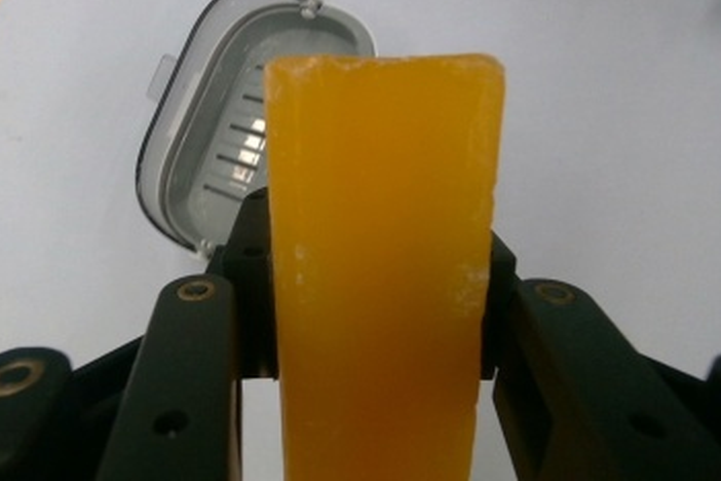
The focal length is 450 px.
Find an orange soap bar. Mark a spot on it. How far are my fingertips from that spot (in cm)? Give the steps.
Where the fingertips would meet: pixel (360, 242), depth ≈ 11.2 cm
Orange soap bar: pixel (383, 126), depth ≈ 6.9 cm
Ahead = object depth − fingertip depth = 6.9 − 11.2 = -4.3 cm
Right of the fingertips ≈ 0.0 cm
Down from the fingertips ≈ -1.9 cm
Distance = √(ahead² + right² + down²) = √((-4.3)² + 0.0² + (-1.9)²) = 4.7 cm
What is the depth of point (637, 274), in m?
0.220
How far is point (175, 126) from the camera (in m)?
0.206
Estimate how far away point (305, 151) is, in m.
0.069
